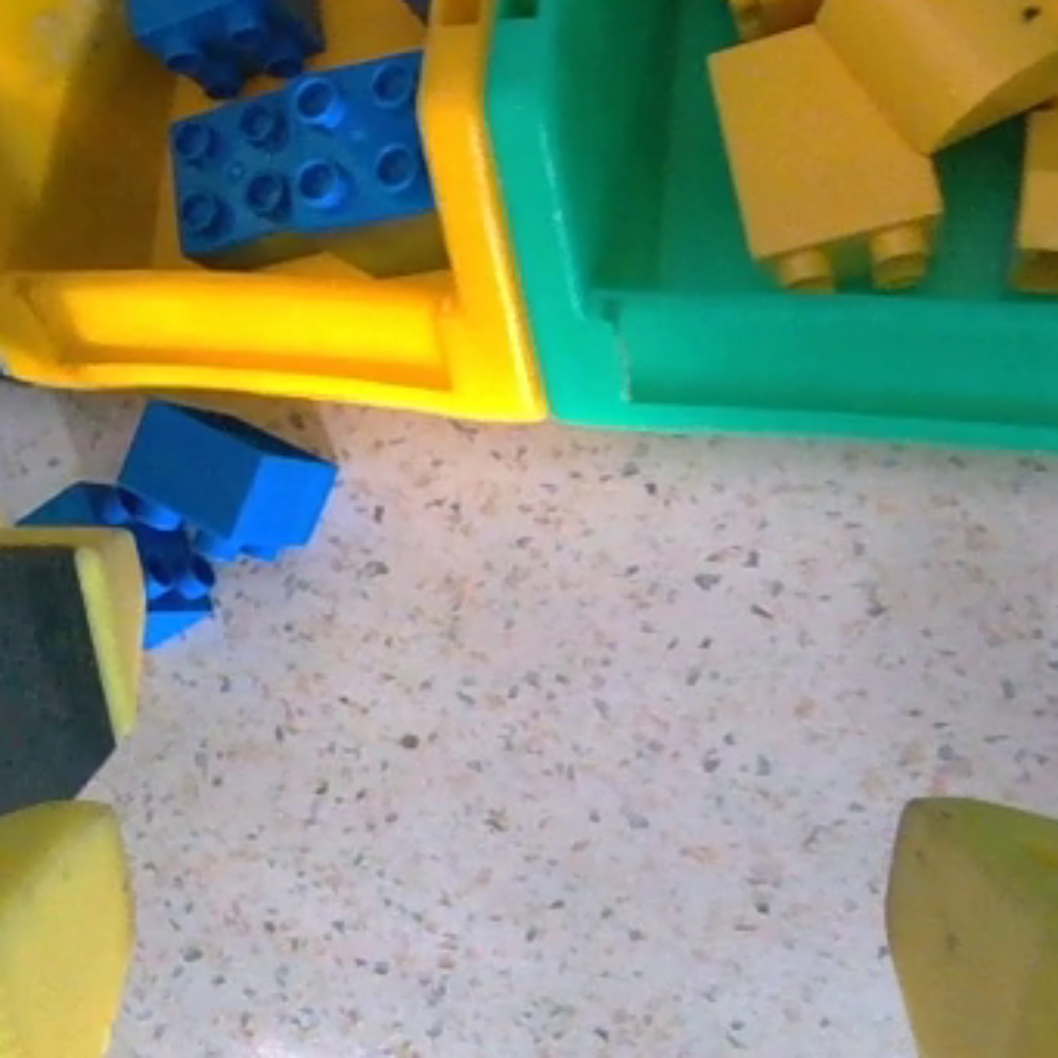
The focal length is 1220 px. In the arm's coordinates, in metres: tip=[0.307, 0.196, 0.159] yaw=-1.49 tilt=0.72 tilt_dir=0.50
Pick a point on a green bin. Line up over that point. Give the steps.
Green bin: pixel (888, 355)
Spot straight below the gripper: (771, 727)
Error right in the image ~ 0.028 m
Error up in the image ~ 0.060 m
Image right, in the arm's axes = (cos(yaw), sin(yaw)) = (cos(-1.49), sin(-1.49)) = (0.081, -0.997)
Image up, in the arm's axes = (-sin(yaw), cos(yaw)) = (0.997, 0.081)
Move = error right * image right + error up * image up = 0.028 * (0.081, -0.997) + 0.060 * (0.997, 0.081) = (0.062, -0.023) m
New position = tip + move = (0.307, 0.196) + (0.062, -0.023) = (0.369, 0.173) m
Length of the move = sqrt(0.062**2 + (-0.023)**2) = 0.066 m
Lined up before the move (within 0.02 m)? 0.066 >= 0.02, so no
